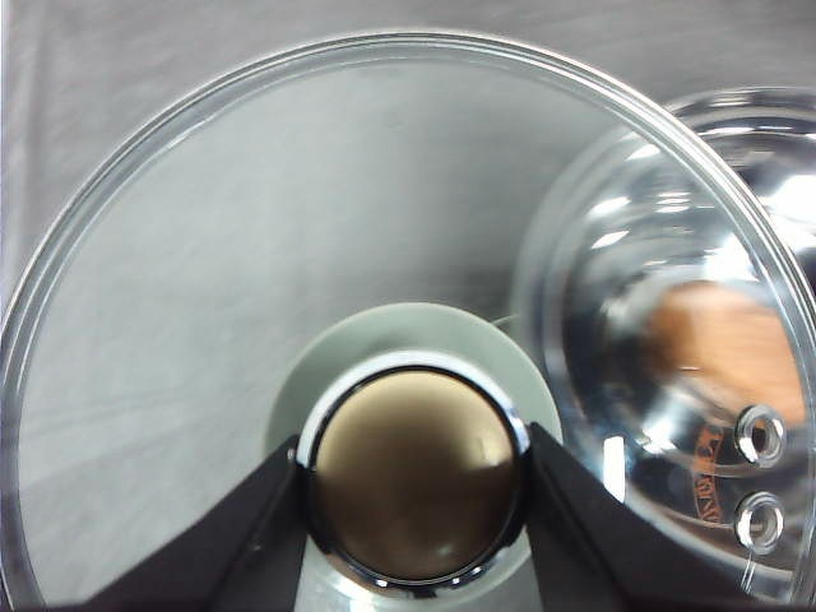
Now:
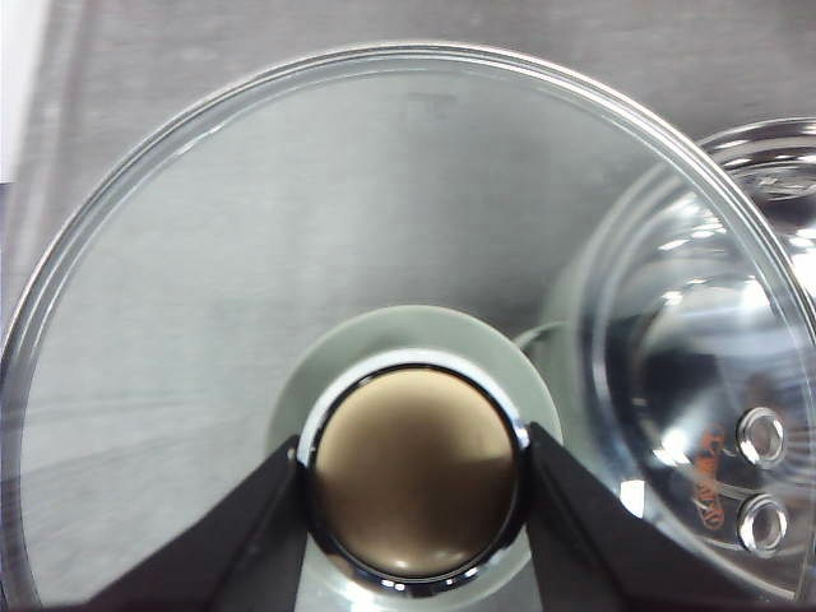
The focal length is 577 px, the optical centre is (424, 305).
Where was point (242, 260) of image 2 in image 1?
[228, 261]
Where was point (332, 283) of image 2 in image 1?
[317, 279]
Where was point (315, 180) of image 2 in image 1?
[296, 177]
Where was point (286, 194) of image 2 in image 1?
[268, 193]
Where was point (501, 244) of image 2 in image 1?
[483, 230]
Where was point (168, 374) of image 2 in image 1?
[162, 377]
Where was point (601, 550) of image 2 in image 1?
on the gripper
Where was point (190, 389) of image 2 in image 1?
[183, 391]
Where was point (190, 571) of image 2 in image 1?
on the gripper
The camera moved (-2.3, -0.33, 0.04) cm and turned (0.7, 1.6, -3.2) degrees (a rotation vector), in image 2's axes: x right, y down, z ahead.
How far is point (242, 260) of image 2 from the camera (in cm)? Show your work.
Match in image 1: (228, 261)
Lens distortion: small
Corrected for the turn = (228, 261) rotated by (-0.7, -1.6, 3.2) degrees = (213, 256)
Shift in x = 213 - 242 = -29 px
Pixels from centre = 213 - 424 = -211 px
Depth = (focal length * move right - pixels from centre * move ahead) / shift = (577 * (-2.3) - (-211) * 0.04) / (-29) = (-1327.1 - (-8.44)) / (-29) = -1318.66 / (-29) = 45.5 cm
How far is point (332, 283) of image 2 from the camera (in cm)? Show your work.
Match in image 1: (317, 279)
Lens distortion: small
Corrected for the turn = (317, 279) rotated by (-0.7, -1.6, 3.2) degrees = (302, 280)
Shift in x = 302 - 332 = -30 px
Pixels from centre = 302 - 424 = -122 px
Depth = (focal length * move right - pixels from centre * move ahead) / shift = (577 * (-2.3) - (-122) * 0.04) / (-30) = (-1327.1 - (-4.88)) / (-30) = -1322.22 / (-30) = 44.1 cm
